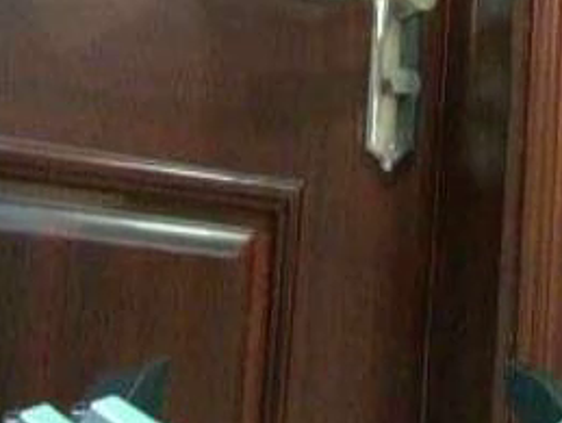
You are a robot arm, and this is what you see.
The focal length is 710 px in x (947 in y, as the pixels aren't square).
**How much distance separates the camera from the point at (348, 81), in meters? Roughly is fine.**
0.56m

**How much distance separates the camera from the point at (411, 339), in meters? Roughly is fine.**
0.57m

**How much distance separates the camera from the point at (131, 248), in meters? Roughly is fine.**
0.51m

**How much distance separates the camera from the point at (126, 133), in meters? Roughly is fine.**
0.51m

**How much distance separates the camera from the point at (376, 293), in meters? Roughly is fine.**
0.57m

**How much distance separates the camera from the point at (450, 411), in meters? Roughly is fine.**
0.54m

